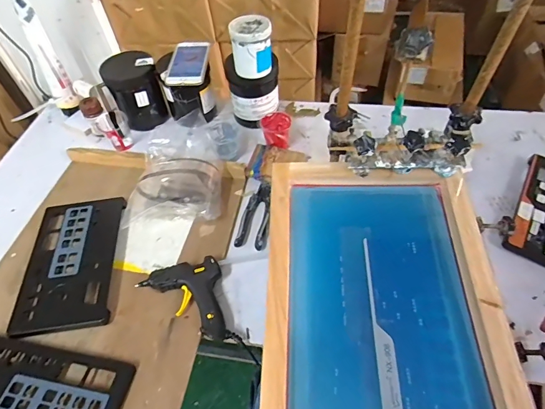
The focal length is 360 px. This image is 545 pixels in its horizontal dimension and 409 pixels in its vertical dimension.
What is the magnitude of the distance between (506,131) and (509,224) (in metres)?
0.329

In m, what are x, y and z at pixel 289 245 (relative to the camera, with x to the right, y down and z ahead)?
(0.025, 0.060, 0.532)

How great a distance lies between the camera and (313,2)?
1217 millimetres

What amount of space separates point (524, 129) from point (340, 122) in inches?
20.65

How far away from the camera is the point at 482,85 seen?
521mm

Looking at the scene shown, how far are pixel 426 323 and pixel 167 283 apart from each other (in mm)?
392

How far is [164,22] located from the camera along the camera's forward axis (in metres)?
1.288

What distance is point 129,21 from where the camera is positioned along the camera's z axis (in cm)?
127.9

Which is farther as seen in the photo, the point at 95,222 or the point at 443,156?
the point at 95,222

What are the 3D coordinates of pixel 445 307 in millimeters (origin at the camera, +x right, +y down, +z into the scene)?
(232, 138, 481)

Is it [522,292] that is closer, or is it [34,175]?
[522,292]

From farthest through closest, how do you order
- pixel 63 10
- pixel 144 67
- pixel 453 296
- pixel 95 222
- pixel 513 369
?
pixel 63 10 > pixel 144 67 > pixel 95 222 > pixel 453 296 > pixel 513 369

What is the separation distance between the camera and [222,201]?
0.704 metres

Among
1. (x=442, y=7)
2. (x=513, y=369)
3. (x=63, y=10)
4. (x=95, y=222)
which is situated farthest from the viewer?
(x=442, y=7)

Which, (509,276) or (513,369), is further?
(509,276)

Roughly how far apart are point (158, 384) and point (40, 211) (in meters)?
0.442

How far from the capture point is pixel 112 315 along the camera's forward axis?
58.2cm

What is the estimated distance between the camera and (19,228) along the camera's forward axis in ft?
2.371

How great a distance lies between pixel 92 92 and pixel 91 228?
0.362 meters

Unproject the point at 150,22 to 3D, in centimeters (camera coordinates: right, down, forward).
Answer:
(-43.8, -65.3, 129.0)

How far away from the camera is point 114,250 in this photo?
64.3cm

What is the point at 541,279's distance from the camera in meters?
0.602

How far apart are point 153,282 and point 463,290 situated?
464 millimetres
